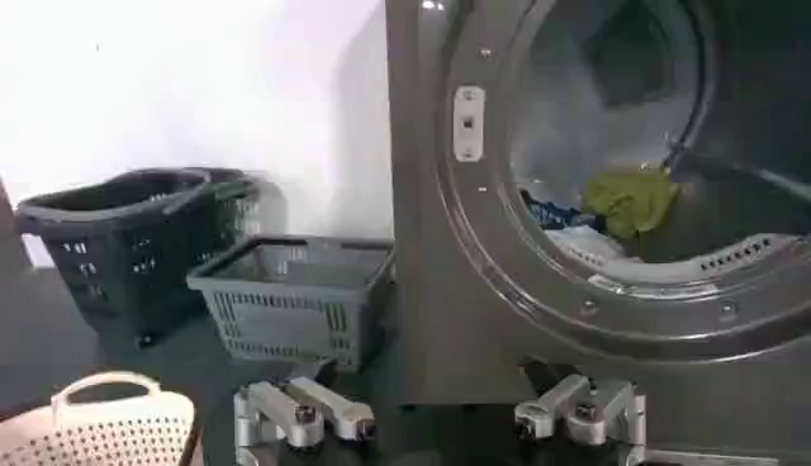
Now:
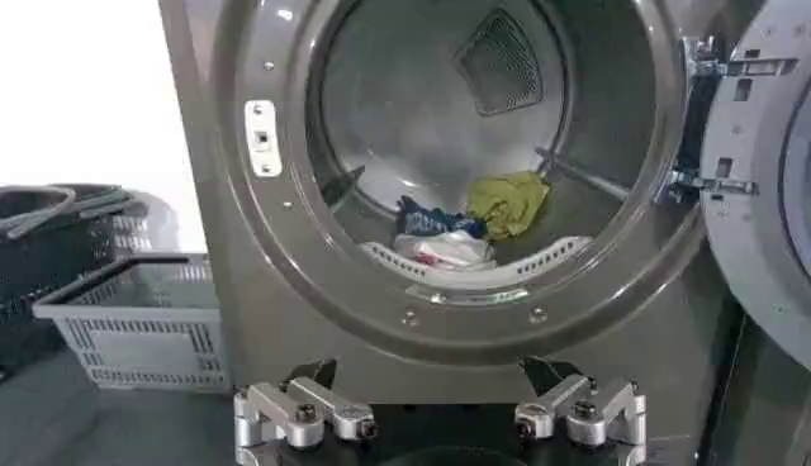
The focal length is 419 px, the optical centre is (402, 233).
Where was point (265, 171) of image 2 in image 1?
[465, 156]
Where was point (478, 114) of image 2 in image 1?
[601, 107]
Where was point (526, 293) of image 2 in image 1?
[716, 289]
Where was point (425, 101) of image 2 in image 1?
[545, 94]
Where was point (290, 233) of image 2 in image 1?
[482, 218]
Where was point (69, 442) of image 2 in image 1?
[220, 405]
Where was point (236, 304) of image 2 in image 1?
[419, 285]
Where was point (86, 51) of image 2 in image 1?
[219, 42]
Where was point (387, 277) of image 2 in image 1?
[569, 267]
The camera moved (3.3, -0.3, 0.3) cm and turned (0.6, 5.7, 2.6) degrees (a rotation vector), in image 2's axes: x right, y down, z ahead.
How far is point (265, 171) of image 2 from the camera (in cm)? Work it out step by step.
In image 1: (465, 156)
Lens distortion: small
Corrected for the turn = (465, 156) rotated by (-0.6, -5.7, -2.6) degrees = (419, 159)
Parallax in x = 419 - 265 = 154 px
Pixels from centre = 419 - 402 = 17 px
Depth = (focal length * move right - pixels from centre * move ahead) / parallax = (419 * 3.3 - 17 * 0.3) / 154 = (1382.7 - 5.1) / 154 = 1377.6 / 154 = 8.9 cm
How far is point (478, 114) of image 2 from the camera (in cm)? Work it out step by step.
In image 1: (601, 107)
Lens distortion: small
Corrected for the turn = (601, 107) rotated by (-0.6, -5.7, -2.6) degrees = (546, 109)
Parallax in x = 546 - 478 = 68 px
Pixels from centre = 546 - 402 = 144 px
Depth = (focal length * move right - pixels from centre * move ahead) / parallax = (419 * 3.3 - 144 * 0.3) / 68 = (1382.7 - 43.2) / 68 = 1339.5 / 68 = 19.7 cm
